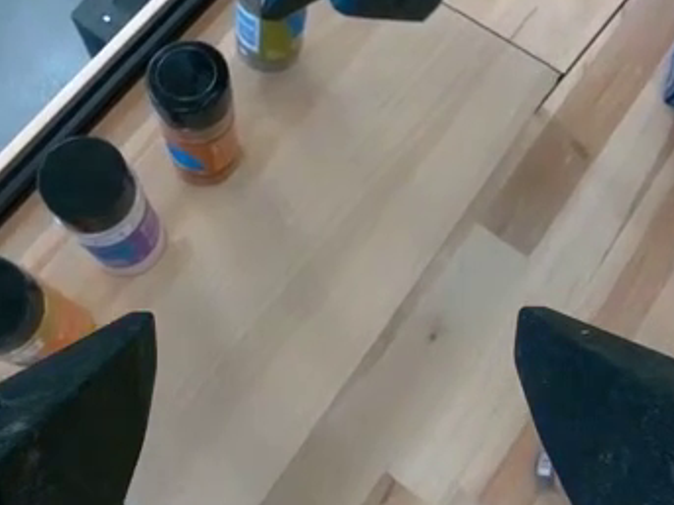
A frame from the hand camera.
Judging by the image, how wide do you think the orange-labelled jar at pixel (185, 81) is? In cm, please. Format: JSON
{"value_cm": 4}

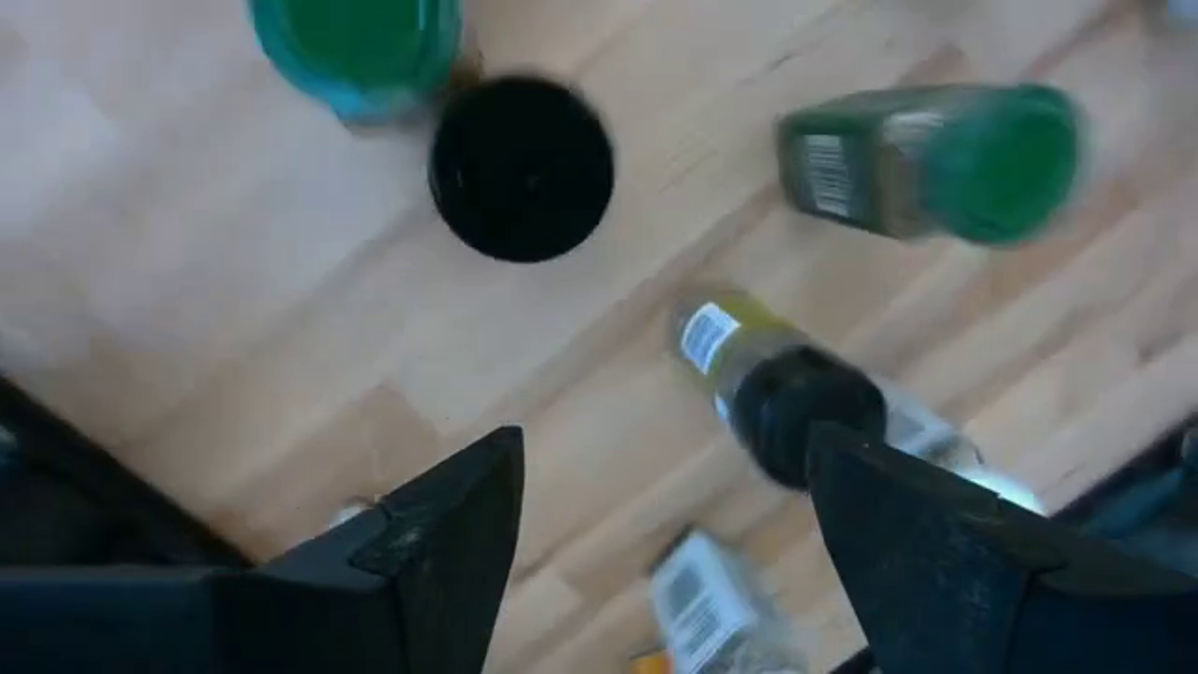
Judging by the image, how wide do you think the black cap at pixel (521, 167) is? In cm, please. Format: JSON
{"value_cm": 4}

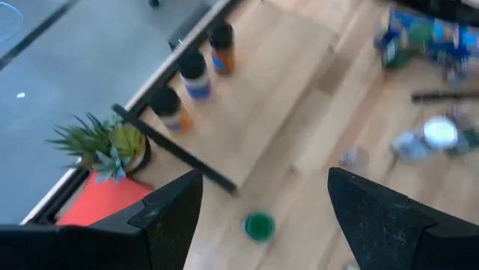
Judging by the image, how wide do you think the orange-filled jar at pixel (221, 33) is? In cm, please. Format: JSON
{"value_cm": 4}

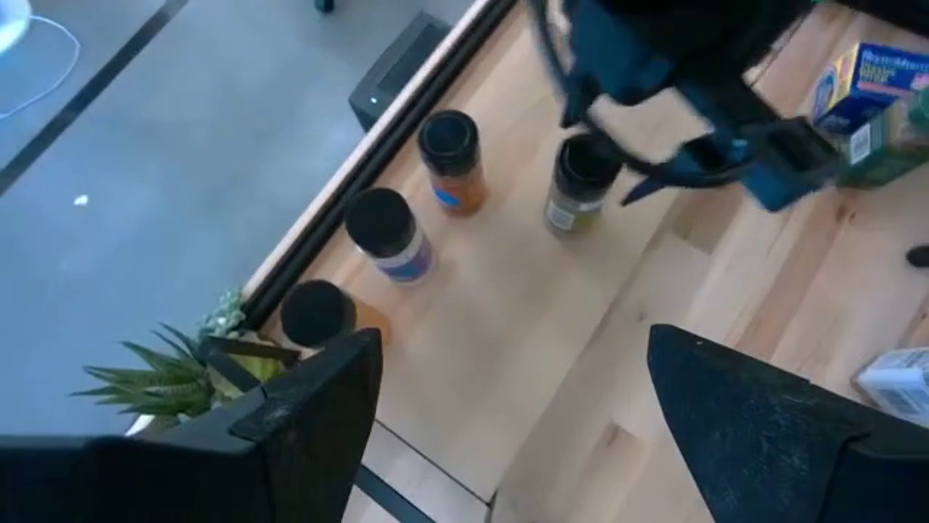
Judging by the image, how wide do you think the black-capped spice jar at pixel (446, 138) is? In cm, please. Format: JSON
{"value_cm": 4}

